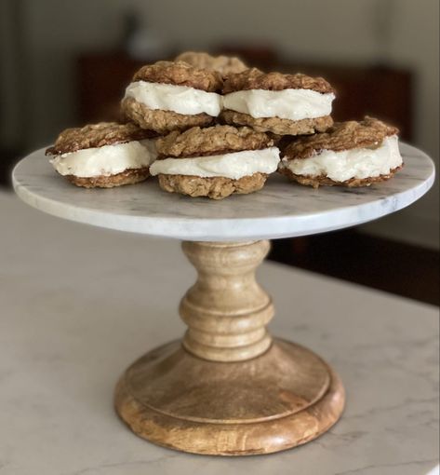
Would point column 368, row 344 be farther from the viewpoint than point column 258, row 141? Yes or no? yes
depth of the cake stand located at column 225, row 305 0.879 m
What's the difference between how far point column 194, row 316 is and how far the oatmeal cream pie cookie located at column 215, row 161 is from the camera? 0.122 m
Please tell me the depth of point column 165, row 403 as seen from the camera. 0.871 m
